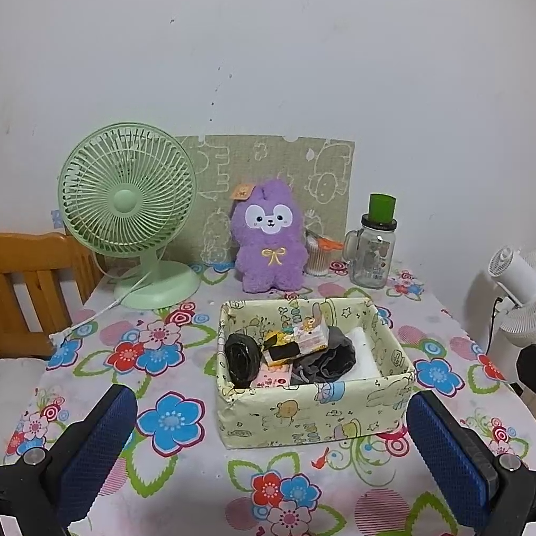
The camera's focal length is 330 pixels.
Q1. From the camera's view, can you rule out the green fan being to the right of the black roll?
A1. Yes

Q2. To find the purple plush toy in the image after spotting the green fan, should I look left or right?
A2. Right

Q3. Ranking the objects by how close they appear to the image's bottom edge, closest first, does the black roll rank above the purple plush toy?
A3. Yes

